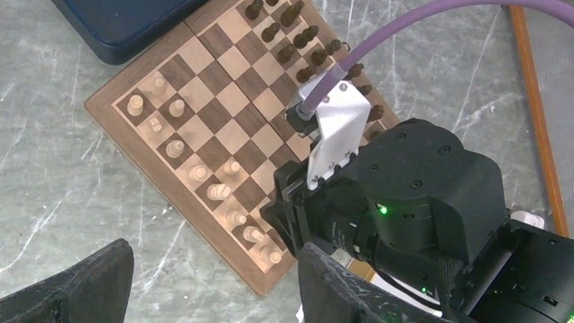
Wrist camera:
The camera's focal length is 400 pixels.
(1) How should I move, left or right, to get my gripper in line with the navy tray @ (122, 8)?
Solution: Left.
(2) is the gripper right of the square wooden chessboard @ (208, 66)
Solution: Yes.
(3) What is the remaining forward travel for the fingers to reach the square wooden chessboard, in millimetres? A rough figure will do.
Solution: Around 313 mm.
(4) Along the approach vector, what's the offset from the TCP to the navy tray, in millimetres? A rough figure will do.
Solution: Around 321 mm.
